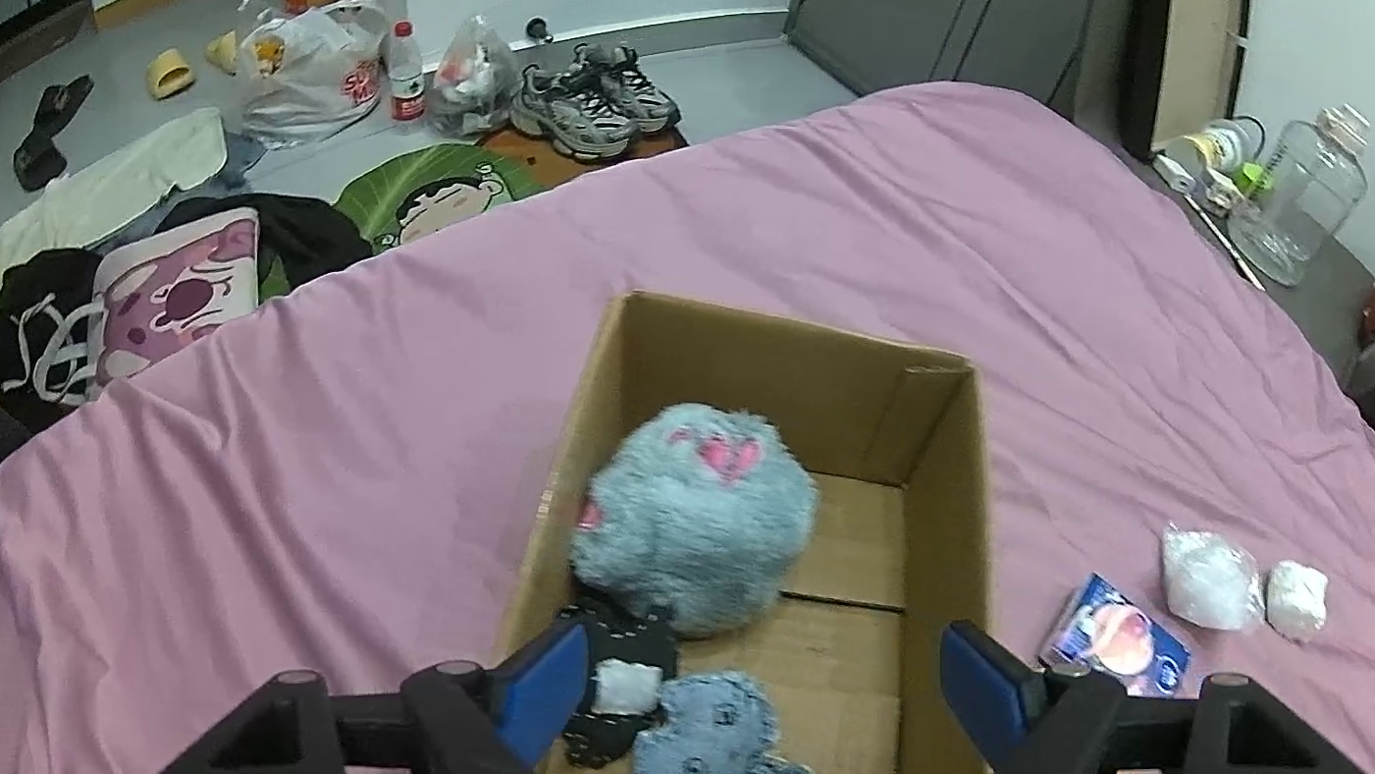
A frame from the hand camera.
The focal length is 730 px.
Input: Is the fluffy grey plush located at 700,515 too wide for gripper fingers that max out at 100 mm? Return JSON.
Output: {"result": false}
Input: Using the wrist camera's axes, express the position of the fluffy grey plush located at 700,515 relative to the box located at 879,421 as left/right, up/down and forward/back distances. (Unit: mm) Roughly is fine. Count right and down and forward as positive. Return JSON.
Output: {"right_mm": -75, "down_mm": 37, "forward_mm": -63}
